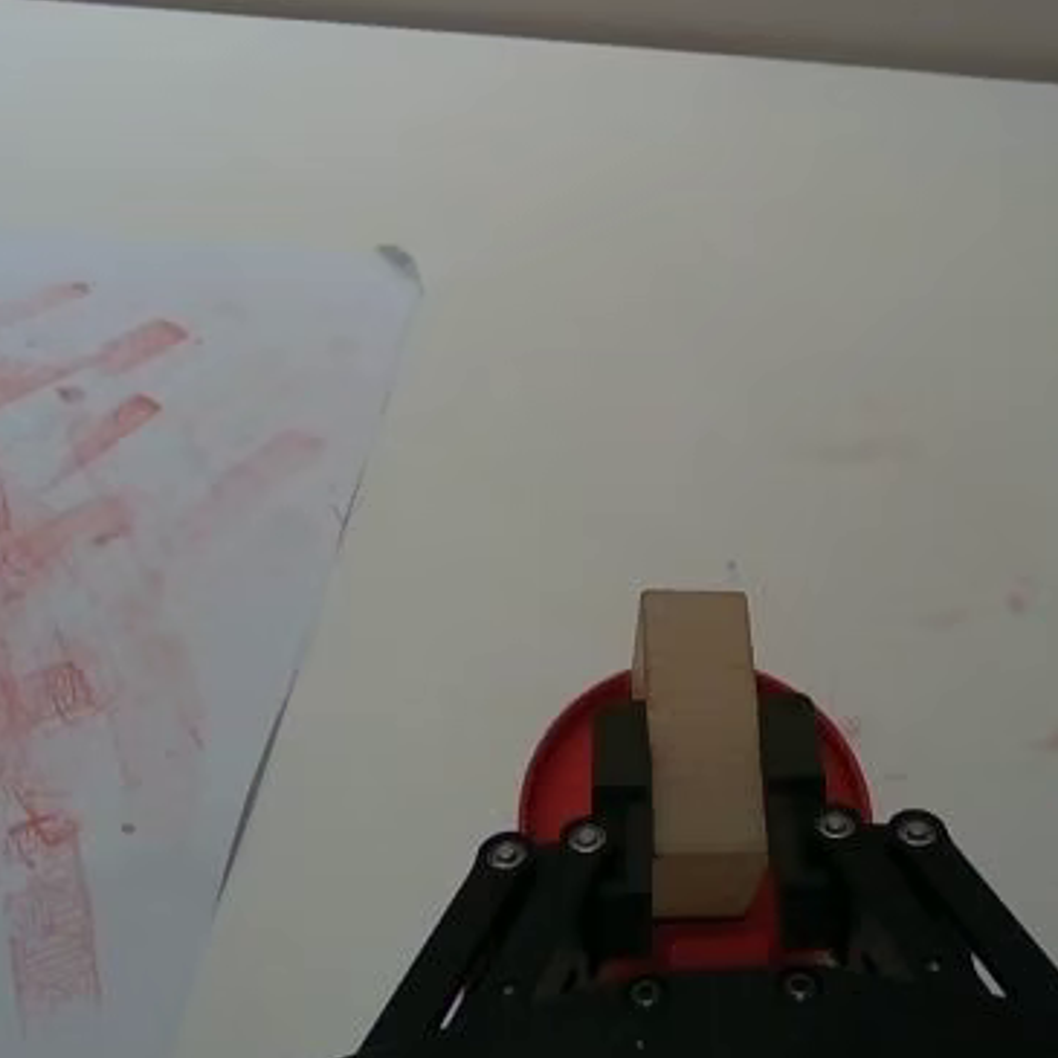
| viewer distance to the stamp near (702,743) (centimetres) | 16 |
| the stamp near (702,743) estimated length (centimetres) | 5 |
